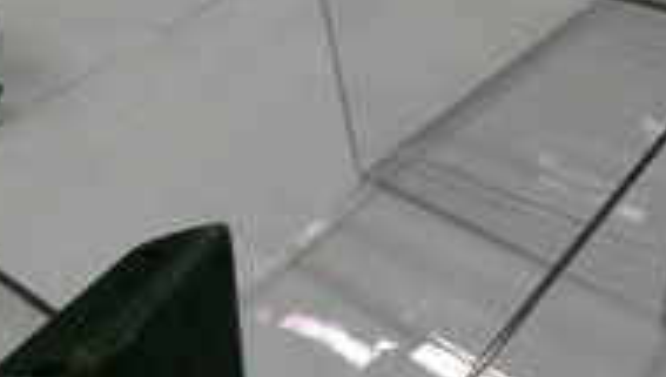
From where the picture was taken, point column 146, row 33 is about 0.478m away.
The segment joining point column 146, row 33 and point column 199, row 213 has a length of 0.185m.
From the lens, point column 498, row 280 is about 0.267m away.
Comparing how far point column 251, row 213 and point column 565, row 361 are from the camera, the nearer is point column 565, row 361.
